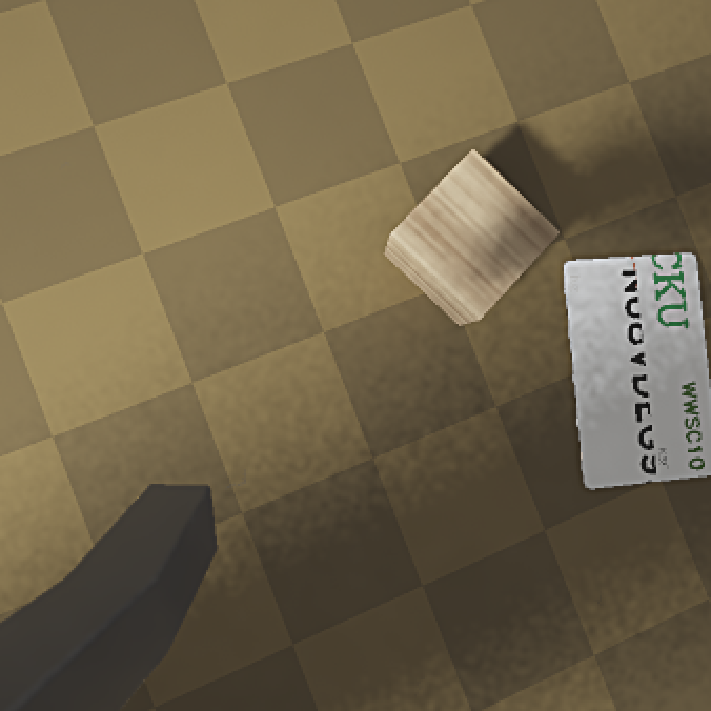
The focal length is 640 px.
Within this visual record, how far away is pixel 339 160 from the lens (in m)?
0.234

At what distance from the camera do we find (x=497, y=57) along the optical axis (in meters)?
0.234

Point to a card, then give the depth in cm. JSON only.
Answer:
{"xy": [640, 369], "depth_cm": 23.3}

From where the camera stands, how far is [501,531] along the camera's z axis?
0.233 m

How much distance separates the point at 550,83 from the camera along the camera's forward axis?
0.767ft

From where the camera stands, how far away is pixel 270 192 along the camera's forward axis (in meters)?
0.234

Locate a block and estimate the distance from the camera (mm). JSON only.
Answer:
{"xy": [470, 240], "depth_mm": 195}

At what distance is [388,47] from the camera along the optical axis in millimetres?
234

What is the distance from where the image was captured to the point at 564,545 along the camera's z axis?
23.3cm
